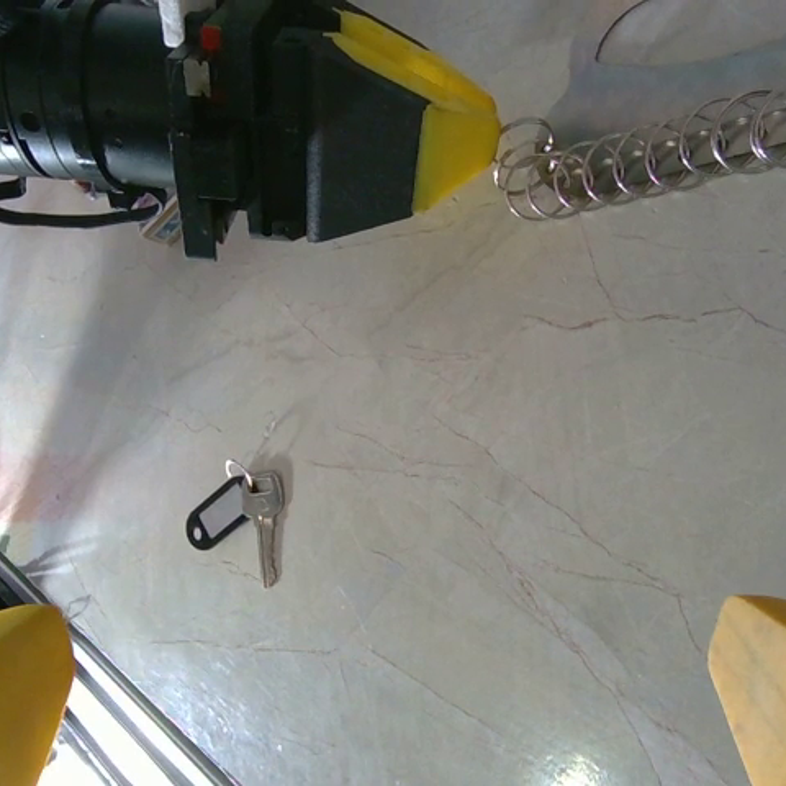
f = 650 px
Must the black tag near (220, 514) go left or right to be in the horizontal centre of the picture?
right
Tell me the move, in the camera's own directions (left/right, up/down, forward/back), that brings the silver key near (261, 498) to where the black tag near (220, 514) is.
left: 2.3 cm, then down: 1.1 cm, then forward: 1.5 cm
